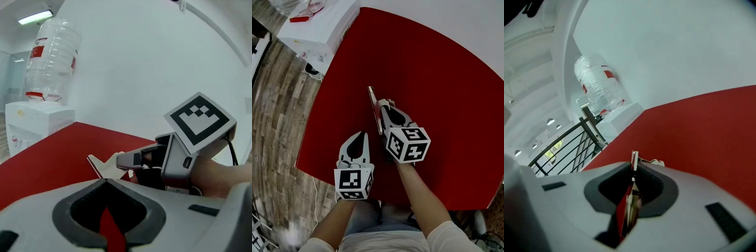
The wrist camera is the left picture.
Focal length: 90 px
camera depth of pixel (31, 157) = 0.146 m.
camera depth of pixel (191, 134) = 0.094 m.
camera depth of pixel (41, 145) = 0.205 m.
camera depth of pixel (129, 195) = 0.063 m.
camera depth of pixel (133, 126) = 0.640 m.
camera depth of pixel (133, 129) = 0.645 m.
